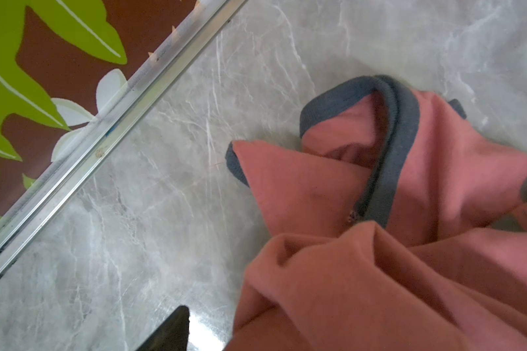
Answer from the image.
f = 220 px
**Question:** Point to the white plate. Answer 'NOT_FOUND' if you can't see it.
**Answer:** NOT_FOUND

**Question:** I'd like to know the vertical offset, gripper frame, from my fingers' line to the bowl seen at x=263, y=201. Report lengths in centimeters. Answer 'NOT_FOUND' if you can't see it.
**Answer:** NOT_FOUND

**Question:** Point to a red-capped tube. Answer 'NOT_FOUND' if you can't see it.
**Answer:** NOT_FOUND

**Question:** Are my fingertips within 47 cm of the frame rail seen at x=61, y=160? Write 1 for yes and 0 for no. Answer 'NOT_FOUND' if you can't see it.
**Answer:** 1

